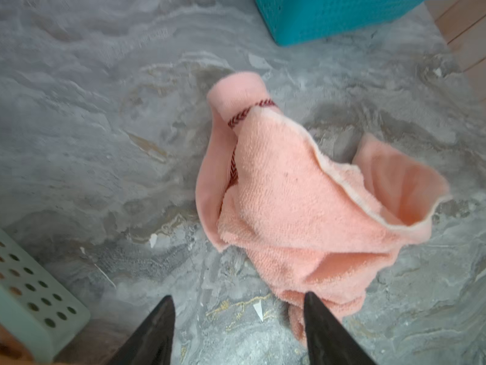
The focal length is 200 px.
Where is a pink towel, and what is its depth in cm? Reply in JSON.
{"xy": [322, 219], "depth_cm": 17.1}
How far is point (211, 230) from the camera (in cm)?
21.0
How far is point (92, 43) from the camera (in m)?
0.23
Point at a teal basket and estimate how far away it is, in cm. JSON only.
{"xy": [298, 20], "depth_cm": 24.8}
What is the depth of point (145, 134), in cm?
22.8
